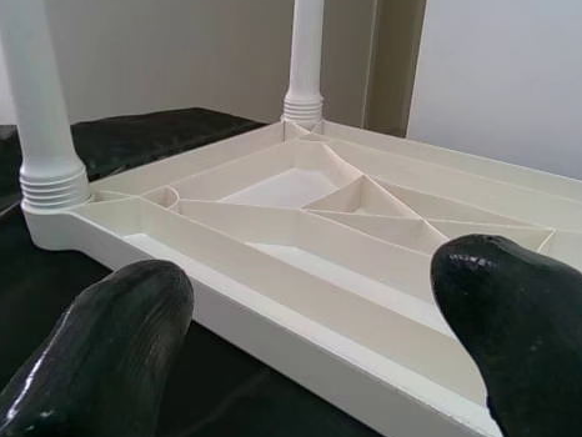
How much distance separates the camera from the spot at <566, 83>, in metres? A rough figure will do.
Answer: about 0.45 m
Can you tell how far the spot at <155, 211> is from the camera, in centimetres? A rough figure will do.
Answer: about 33 cm
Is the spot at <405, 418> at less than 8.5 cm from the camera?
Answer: no
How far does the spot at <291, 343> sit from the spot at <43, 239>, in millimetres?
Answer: about 204 mm
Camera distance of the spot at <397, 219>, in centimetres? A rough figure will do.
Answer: about 36 cm
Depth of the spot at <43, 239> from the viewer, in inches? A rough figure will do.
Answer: about 13 in
